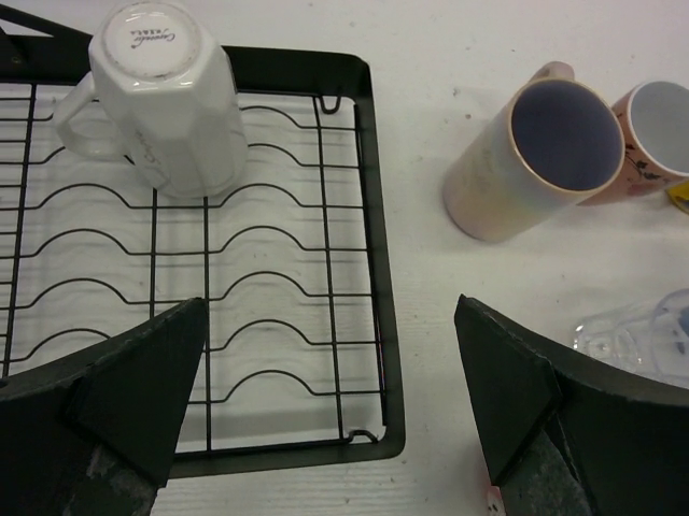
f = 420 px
<question>Suppose a robot must pull the white mug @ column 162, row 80, not push it, so it ends up further off-centre in the image. Which side of the white mug should the gripper hold, right or left? Answer in JSON.</question>
<answer>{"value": "left"}</answer>
<question>Would turning the camera to the left make the white mug drift toward the edge of the frame? Answer in JSON.</question>
<answer>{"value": "no"}</answer>
